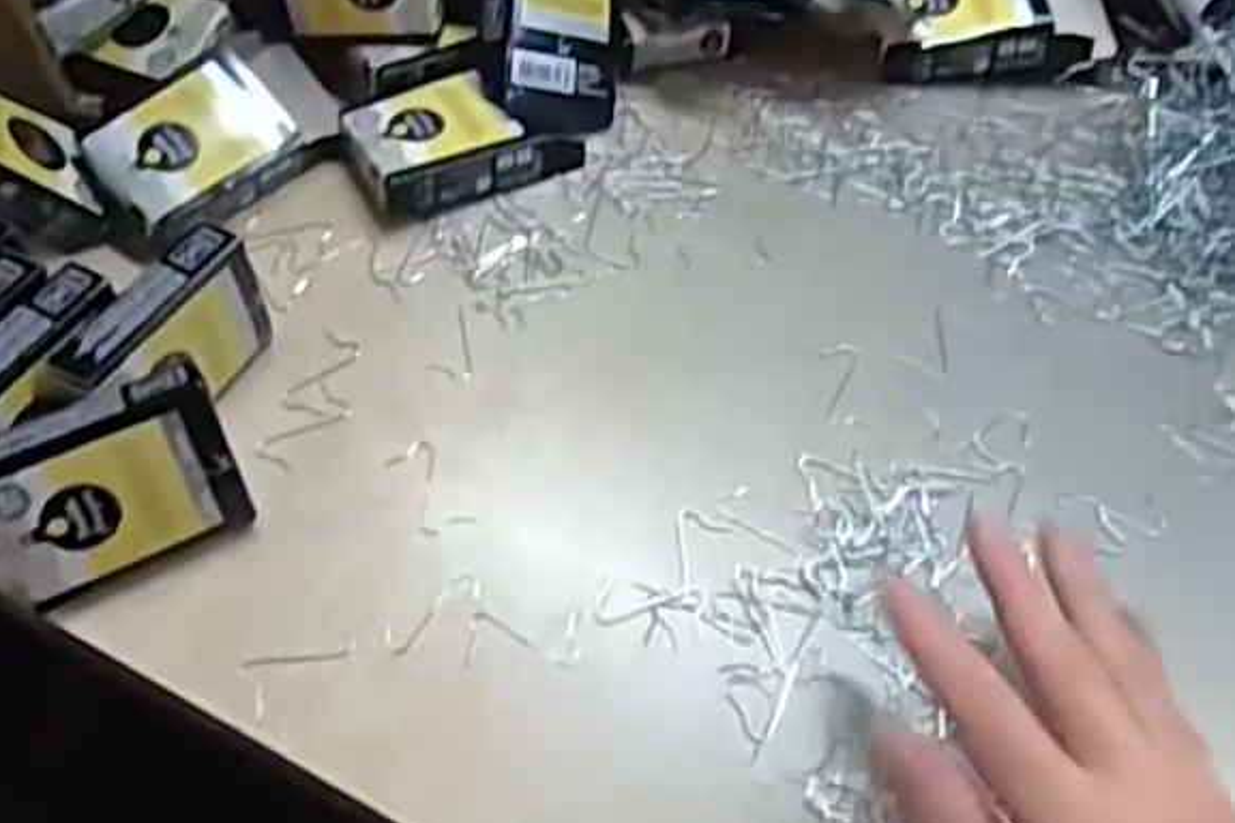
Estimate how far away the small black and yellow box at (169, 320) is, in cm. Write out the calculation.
Endpoints: (46, 397), (227, 230)
Actual size ≈ 8.4 cm
Size in pixels = sqrt((227 - 46)^2 + (397 - 230)^2) = 246 px
Focal length ≈ 1220 px
Depth = focal length * actual size / size in pixels = 1220 * 8.4 / 246 = 41.7 cm
